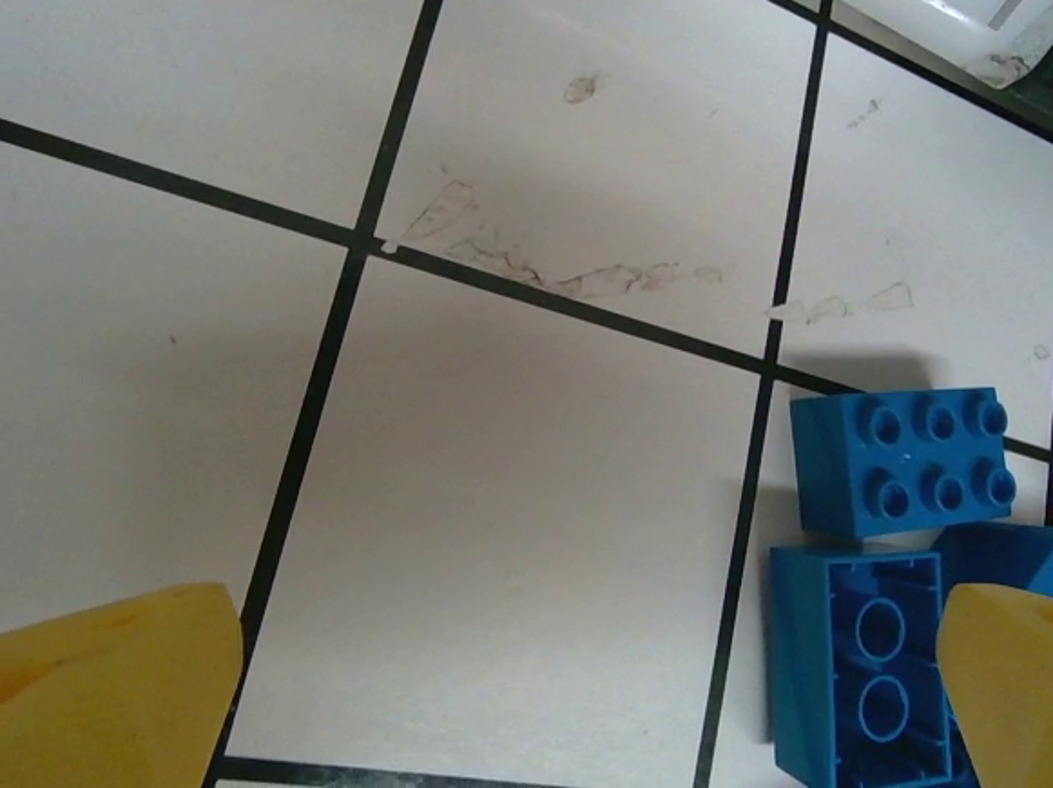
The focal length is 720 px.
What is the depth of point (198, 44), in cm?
14.0
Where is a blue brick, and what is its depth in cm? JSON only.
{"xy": [1041, 560], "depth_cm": 15.9}
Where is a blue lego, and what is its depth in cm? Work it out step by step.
Pixel: (888, 461)
Edges: (797, 471), (1003, 451)
Span in the image = sqrt((1003 - 797)**2 + (471 - 451)**2) = 207 px
Physical span ~ 5.0 cm
Depth = focal length * physical span / span in the image = 720 * 5.0 / 207 = 17.4 cm
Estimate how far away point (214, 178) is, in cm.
13.8
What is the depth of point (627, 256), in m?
0.167
